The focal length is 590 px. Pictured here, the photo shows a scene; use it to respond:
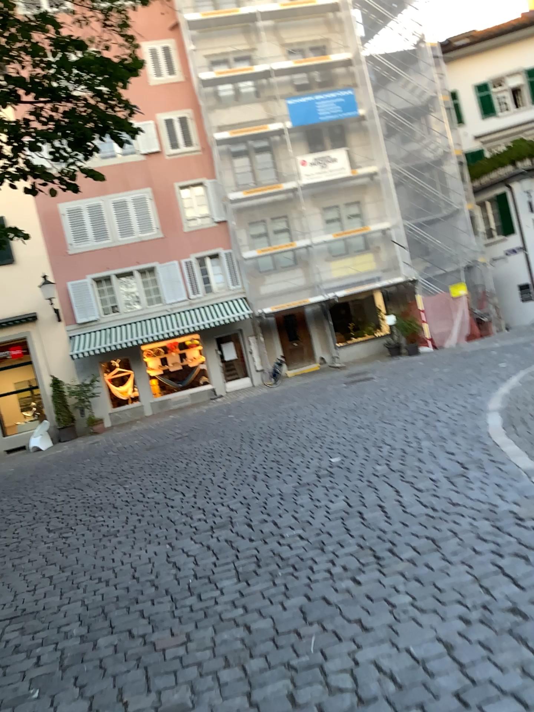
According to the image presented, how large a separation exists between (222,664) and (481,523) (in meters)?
1.91

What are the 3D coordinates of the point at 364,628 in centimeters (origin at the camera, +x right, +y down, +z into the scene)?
(46, 131, 276)

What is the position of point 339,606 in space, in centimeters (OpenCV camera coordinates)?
(38, 132, 303)

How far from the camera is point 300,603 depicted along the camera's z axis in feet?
10.4

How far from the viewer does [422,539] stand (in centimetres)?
367

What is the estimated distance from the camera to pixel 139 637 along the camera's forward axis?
10.4ft

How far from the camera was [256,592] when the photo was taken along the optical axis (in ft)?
11.3

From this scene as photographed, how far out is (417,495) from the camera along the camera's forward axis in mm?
4590

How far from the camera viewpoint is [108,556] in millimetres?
4672

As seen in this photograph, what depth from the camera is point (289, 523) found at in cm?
459

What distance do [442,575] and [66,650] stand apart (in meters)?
2.02

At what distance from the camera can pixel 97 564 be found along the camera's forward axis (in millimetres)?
4516

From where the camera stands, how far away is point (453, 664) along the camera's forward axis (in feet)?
7.66

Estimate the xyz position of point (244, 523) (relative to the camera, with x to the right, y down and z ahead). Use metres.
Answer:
(-0.17, 1.43, 4.86)
